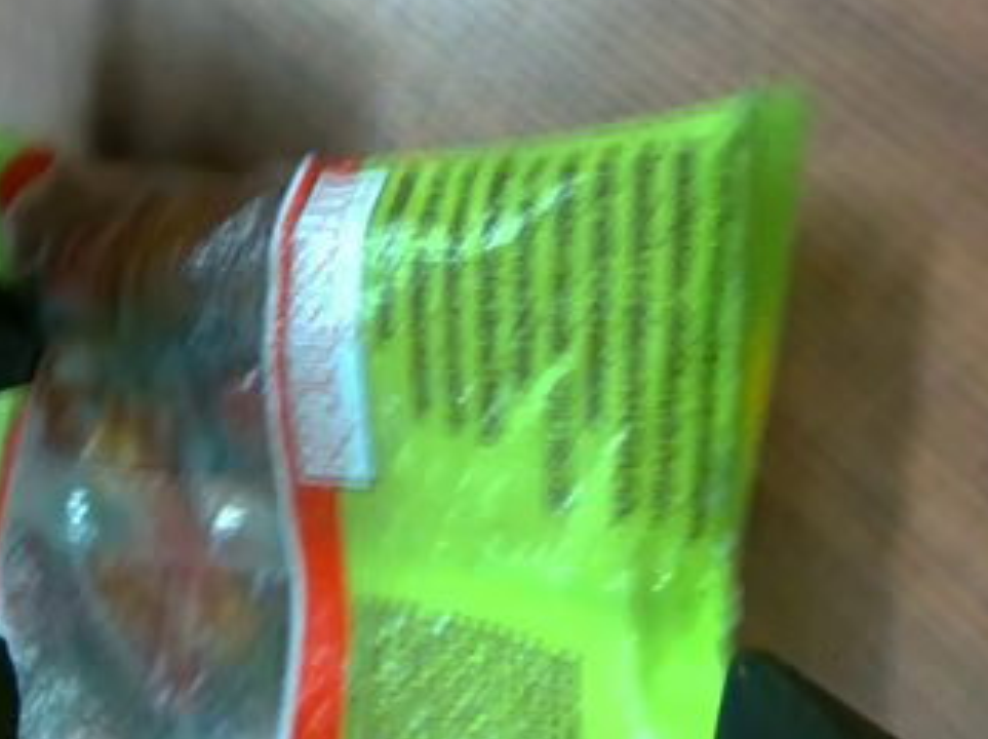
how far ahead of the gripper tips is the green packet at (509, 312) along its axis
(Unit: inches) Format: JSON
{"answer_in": 2}
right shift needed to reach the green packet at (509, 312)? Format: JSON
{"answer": true}
